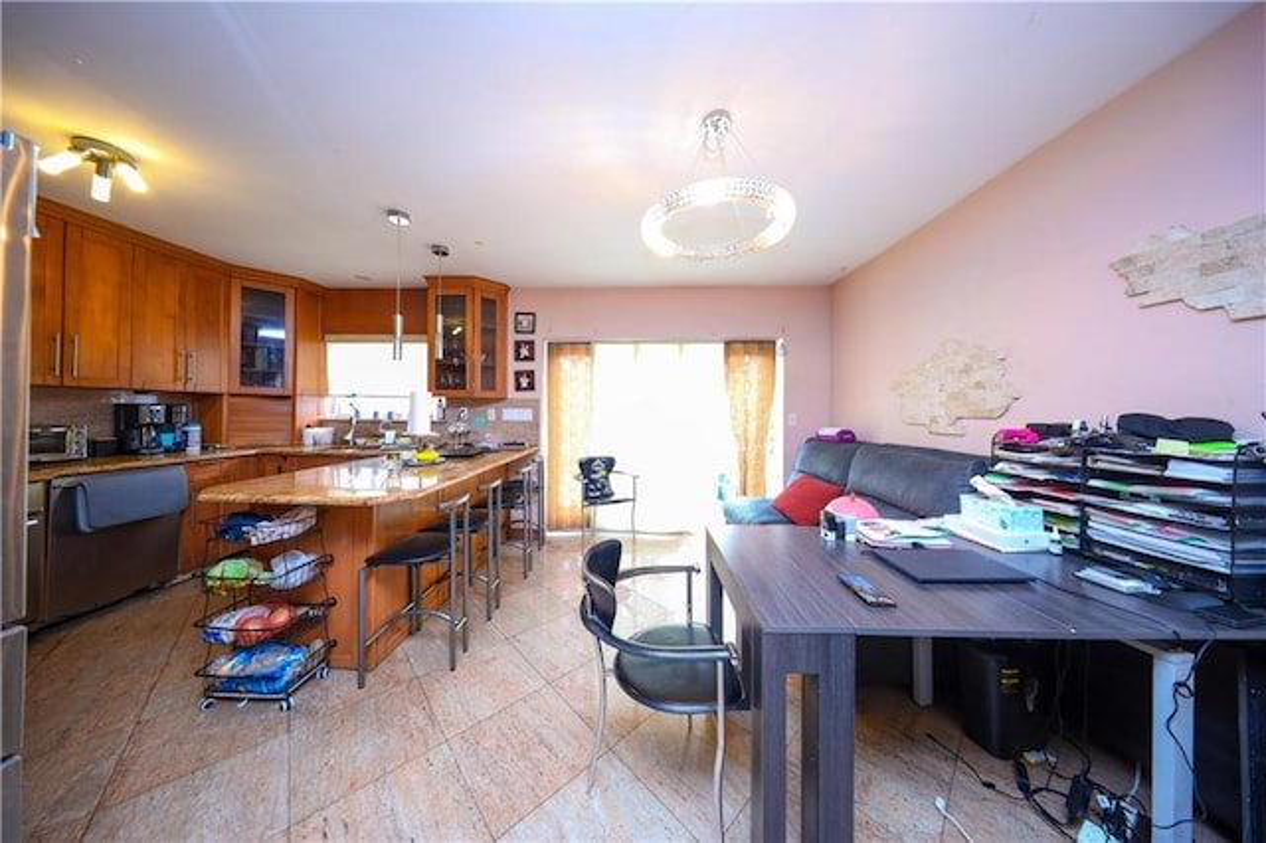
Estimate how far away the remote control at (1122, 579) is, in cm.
115.9
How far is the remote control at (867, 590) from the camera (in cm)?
109.8
